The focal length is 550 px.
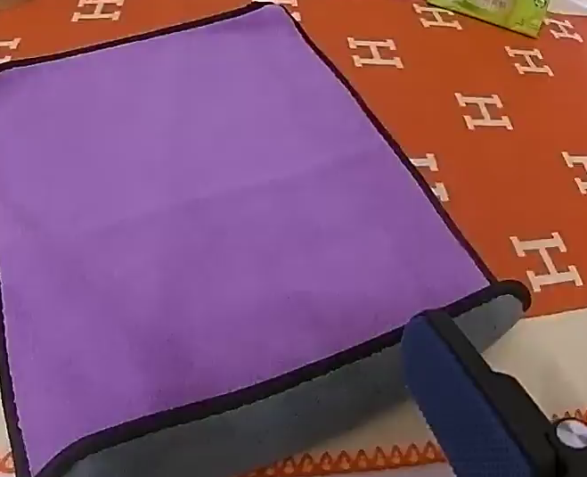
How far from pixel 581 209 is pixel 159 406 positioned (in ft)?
1.106

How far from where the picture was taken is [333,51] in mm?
469

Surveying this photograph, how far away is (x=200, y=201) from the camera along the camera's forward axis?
13.47 inches

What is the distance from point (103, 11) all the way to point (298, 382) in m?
0.393

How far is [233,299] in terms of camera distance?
307 millimetres

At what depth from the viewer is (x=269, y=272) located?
12.63 inches

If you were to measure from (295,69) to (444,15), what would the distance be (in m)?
0.217

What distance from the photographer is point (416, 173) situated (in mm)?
386

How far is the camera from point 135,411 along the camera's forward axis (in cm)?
26.0

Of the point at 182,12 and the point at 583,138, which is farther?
the point at 182,12

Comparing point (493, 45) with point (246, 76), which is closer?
point (246, 76)

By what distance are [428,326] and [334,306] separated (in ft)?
0.664

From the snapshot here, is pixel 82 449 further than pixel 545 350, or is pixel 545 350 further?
pixel 545 350

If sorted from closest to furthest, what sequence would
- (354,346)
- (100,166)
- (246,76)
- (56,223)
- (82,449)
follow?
(82,449) < (354,346) < (56,223) < (100,166) < (246,76)

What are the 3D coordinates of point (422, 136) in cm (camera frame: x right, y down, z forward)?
(10.2, -7.5, 41.6)

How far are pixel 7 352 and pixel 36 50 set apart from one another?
287 mm

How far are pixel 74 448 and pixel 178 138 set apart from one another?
228 mm

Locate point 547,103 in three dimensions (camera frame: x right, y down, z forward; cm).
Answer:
(24.5, -11.4, 46.8)

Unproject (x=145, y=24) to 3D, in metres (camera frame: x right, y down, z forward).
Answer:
(-0.131, -0.194, 0.459)

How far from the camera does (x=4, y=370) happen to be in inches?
10.13

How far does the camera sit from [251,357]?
0.288 m

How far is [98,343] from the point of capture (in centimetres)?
27.7

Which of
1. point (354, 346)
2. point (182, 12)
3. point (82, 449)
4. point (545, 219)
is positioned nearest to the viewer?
point (82, 449)
